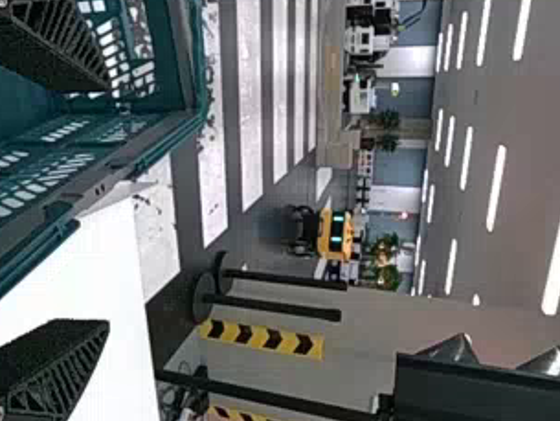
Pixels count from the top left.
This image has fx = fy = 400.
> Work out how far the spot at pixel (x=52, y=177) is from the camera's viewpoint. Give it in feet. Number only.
0.8
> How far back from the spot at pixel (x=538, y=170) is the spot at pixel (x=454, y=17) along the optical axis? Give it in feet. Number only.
19.8
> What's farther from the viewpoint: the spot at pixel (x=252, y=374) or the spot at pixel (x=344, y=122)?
spot at pixel (x=344, y=122)
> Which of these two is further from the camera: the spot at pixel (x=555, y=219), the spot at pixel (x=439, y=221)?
spot at pixel (x=439, y=221)
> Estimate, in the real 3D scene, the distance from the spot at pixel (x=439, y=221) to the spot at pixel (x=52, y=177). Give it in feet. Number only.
35.5
